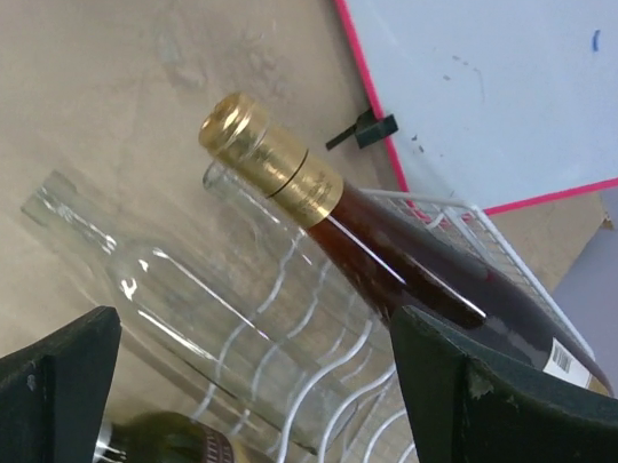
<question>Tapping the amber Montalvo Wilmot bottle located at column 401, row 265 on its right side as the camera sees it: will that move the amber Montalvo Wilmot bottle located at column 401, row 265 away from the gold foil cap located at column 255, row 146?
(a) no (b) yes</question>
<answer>(a)</answer>
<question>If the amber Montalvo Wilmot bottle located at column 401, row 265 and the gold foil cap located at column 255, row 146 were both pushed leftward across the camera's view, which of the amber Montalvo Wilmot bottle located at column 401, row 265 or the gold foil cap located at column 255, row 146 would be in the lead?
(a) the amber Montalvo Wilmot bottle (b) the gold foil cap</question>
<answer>(b)</answer>
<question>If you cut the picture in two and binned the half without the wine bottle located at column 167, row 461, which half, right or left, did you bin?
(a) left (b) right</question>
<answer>(b)</answer>
